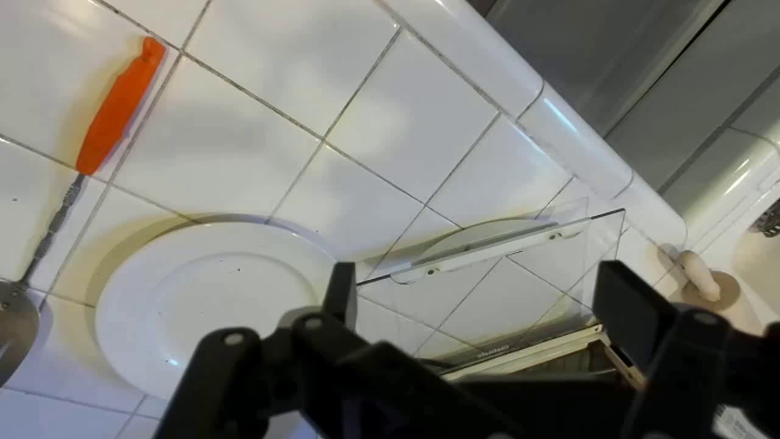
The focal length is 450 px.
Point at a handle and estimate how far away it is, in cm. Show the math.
Position in the image: (117, 108)
Endpoints: (83, 173), (154, 39)
Span in pixels = √((154 - 83)² + (173 - 39)²) = 152 px
Physical span ≈ 10.4 cm
Depth = focal length · physical span / span in pixels = 450 · 10.4 / 152 = 30.8 cm
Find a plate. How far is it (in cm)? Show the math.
Position in the image: (220, 275)
Endpoints: (105, 354), (295, 234)
Span in pixels = √((295 - 105)² + (354 - 234)²) = 225 px
Physical span ≈ 18.6 cm
Depth = focal length · physical span / span in pixels = 450 · 18.6 / 225 = 37.2 cm
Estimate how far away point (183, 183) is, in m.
0.338
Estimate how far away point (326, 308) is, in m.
0.127
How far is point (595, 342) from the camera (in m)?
0.529
